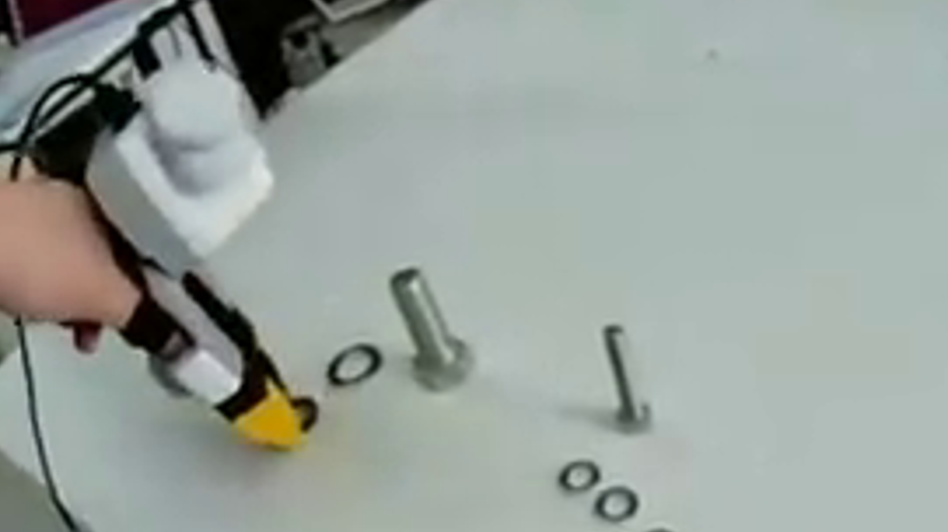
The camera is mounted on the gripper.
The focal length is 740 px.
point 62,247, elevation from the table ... 16.9 cm
